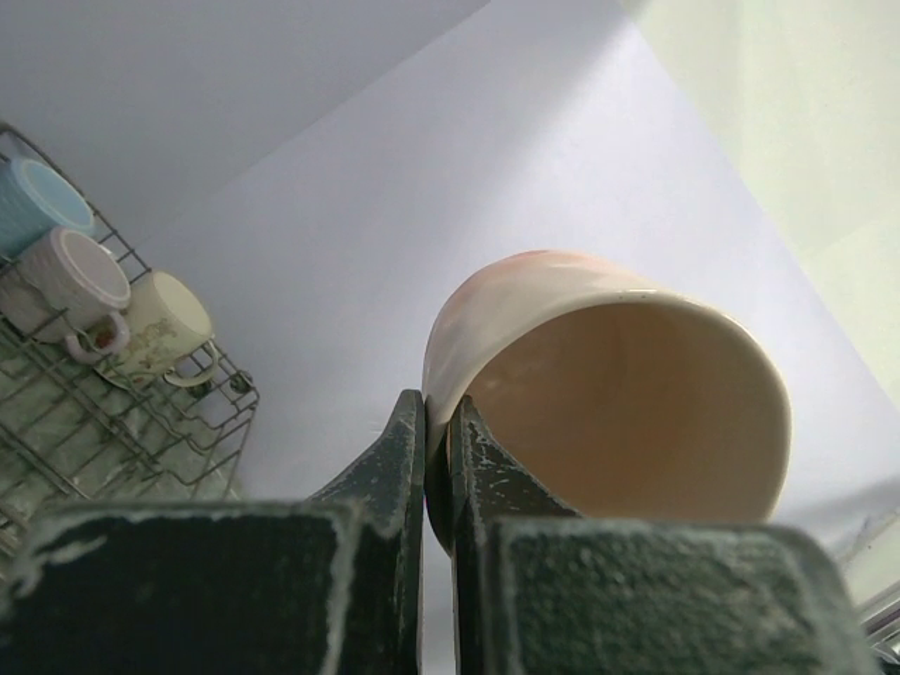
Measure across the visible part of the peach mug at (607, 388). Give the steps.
Real size ≈ 8.5 cm
Endpoints: (426, 403), (778, 375)
Size in pixels = √((778 − 426)² + (403 − 375)²) = 353 px
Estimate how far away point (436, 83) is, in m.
0.858
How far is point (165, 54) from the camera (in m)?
0.616
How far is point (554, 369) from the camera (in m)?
0.209
